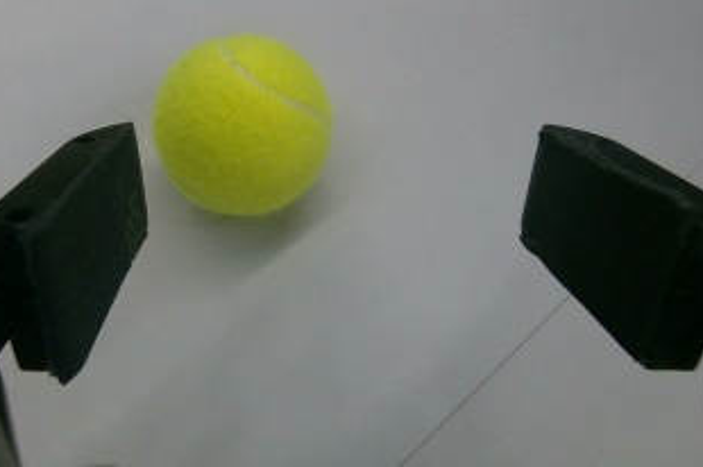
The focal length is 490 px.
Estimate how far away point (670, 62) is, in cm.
28.4
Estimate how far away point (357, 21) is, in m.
0.263
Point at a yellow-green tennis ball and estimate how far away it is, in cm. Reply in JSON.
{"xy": [241, 109], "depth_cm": 15.6}
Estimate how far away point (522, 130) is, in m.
0.246
